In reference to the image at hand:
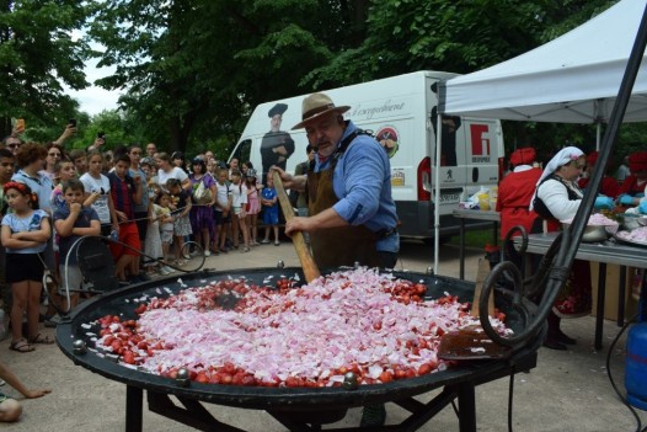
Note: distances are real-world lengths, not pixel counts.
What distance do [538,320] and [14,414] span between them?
3.23 metres

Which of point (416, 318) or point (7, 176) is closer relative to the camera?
point (416, 318)

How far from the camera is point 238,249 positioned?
10.3 m

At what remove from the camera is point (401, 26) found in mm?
11446

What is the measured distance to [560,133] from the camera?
1234 centimetres

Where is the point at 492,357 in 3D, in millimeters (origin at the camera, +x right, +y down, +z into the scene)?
(468, 392, 1475)

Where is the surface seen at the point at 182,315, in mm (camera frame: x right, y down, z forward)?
(-551, 390, 2072)

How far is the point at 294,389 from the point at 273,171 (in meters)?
1.76

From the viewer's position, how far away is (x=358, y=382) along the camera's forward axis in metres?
1.45

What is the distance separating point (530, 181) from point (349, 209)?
3036 mm

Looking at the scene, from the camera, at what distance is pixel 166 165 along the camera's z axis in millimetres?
8715

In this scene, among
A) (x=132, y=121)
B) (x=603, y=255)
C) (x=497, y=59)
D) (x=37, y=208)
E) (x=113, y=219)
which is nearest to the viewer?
(x=603, y=255)

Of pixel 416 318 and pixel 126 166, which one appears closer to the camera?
pixel 416 318

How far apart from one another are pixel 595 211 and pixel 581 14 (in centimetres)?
793

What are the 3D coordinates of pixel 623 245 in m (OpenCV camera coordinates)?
(2.09, 0.21, 3.75)

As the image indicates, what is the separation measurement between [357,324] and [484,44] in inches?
377

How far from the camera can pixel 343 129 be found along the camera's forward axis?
2.92 metres

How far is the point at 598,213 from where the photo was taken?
4.47 m

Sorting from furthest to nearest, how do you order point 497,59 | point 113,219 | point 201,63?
point 201,63 > point 497,59 > point 113,219

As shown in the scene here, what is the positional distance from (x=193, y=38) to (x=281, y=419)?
49.7 ft

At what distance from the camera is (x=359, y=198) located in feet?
8.06

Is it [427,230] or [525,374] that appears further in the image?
[427,230]

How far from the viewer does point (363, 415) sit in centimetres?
298
